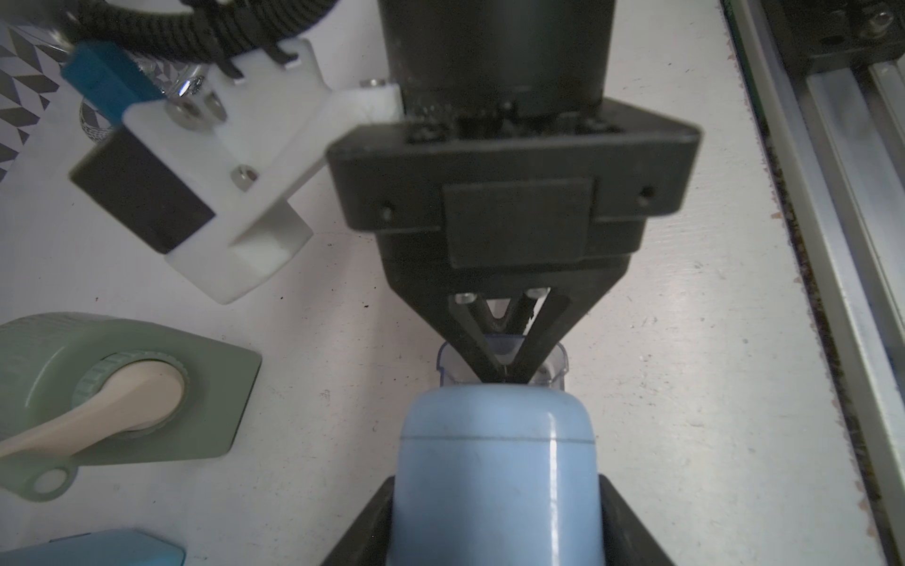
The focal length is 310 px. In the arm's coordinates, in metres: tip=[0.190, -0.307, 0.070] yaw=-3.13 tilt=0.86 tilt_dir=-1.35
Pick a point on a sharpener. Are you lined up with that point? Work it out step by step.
Sharpener: pixel (494, 455)
Spot straight below the gripper: (479, 482)
Gap right in the image ≈ 0.010 m
Gap up in the image ≈ 0.009 m
Image right, in the arm's axes = (cos(yaw), sin(yaw)) = (cos(-3.13), sin(-3.13)) = (-1.000, -0.012)
Image up, in the arm's axes = (-sin(yaw), cos(yaw)) = (0.012, -1.000)
Move = gap right × image right + gap up × image up = 0.010 × (-1.000, -0.012) + 0.009 × (0.012, -1.000) = (-0.010, -0.009) m
Goal = tip + move = (0.190, -0.307) + (-0.010, -0.009) = (0.180, -0.316) m
Distance to move = √((-0.010)² + (-0.009)²) = 0.013 m
Lined up (within 0.02 m)? 0.013 < 0.02, so yes
